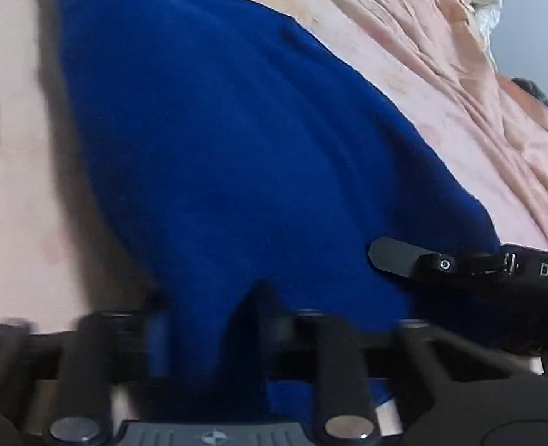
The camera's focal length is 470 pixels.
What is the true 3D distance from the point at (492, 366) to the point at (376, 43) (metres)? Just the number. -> 0.485
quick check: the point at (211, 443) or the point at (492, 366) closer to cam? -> point at (211, 443)
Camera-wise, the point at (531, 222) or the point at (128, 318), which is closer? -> point at (128, 318)
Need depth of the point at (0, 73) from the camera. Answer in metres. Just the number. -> 0.161
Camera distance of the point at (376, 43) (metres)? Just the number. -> 0.502
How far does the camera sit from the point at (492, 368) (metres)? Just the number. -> 0.081
